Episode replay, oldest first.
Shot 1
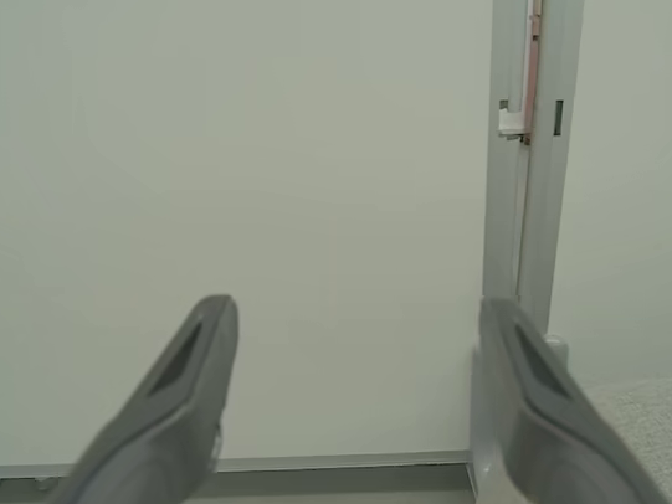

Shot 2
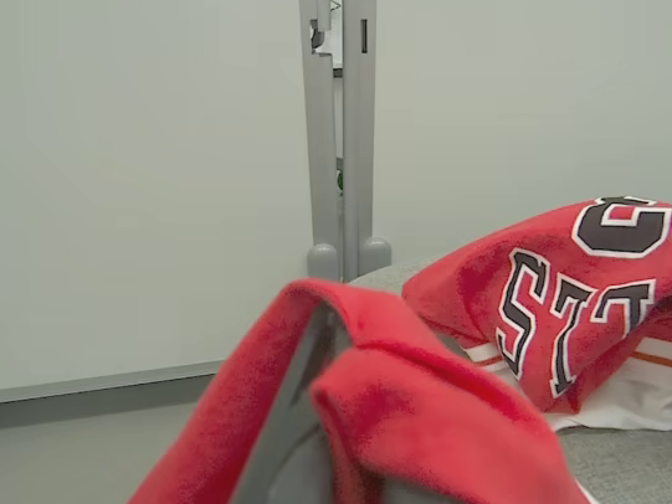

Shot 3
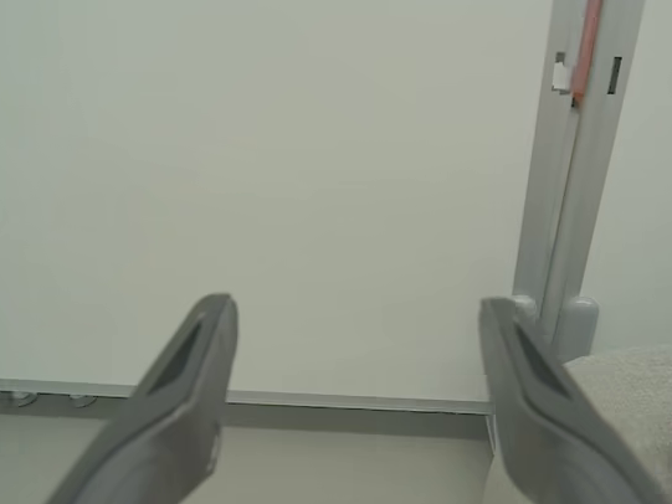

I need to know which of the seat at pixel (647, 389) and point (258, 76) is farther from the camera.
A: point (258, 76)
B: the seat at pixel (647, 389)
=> A: point (258, 76)
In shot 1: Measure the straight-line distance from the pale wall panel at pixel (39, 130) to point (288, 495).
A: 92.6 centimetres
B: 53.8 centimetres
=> B: 53.8 centimetres
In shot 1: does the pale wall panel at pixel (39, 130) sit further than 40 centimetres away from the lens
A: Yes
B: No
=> A: Yes
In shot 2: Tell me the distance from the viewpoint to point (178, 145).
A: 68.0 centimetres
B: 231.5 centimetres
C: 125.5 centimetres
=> A: 68.0 centimetres
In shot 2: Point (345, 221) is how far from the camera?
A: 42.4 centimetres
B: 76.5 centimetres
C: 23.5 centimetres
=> B: 76.5 centimetres
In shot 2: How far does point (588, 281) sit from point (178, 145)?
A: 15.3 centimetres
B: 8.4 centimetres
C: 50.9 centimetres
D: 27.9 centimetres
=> C: 50.9 centimetres
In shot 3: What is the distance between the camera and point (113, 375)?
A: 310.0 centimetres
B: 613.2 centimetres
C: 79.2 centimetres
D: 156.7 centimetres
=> C: 79.2 centimetres
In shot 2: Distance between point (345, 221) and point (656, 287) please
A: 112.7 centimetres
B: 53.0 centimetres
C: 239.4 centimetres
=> B: 53.0 centimetres
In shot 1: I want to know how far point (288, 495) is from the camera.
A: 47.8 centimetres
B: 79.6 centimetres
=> B: 79.6 centimetres
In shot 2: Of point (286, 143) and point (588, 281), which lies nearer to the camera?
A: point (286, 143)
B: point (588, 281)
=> B: point (588, 281)
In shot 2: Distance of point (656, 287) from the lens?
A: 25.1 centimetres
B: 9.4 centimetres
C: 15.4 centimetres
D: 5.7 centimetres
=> A: 25.1 centimetres
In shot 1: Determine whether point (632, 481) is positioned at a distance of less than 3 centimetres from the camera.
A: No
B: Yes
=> A: No
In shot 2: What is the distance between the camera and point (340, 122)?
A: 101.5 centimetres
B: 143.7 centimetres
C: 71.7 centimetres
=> C: 71.7 centimetres
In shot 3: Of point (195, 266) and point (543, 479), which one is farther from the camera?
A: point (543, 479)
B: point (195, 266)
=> B: point (195, 266)
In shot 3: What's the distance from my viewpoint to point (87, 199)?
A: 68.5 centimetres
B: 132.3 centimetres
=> A: 68.5 centimetres
